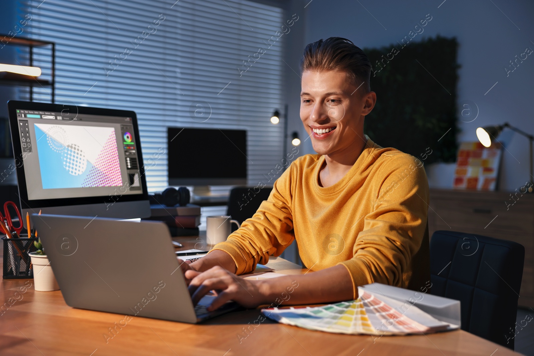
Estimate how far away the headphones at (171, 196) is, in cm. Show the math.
Opposite edges: (148, 197), (190, 196)
True size across the view ≈ 18.0 cm
Size in pixels = √((190 - 148)² + (197 - 196)²) = 42 px
Focal length ≈ 440 px
Distance from the camera = focal length · true size / size in pixels = 440 · 18.0 / 42 = 188.6 cm
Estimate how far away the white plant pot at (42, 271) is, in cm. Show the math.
Opposite edges: (35, 252), (41, 291)
True size across the view ≈ 9.2 cm
Size in pixels = √((41 - 35)² + (291 - 252)²) = 39 px
Distance from the camera = focal length · true size / size in pixels = 440 · 9.2 / 39 = 103.8 cm
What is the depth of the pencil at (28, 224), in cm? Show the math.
Opposite edges: (27, 212), (29, 238)
True size across the view ≈ 6.9 cm
Size in pixels = √((29 - 27)² + (238 - 212)²) = 26 px
Distance from the camera = focal length · true size / size in pixels = 440 · 6.9 / 26 = 116.8 cm
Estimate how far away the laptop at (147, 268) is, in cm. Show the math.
Opposite edges: (33, 218), (237, 307)
True size across the view ≈ 39.4 cm
Size in pixels = √((237 - 33)² + (307 - 218)²) = 223 px
Distance from the camera = focal length · true size / size in pixels = 440 · 39.4 / 223 = 77.7 cm
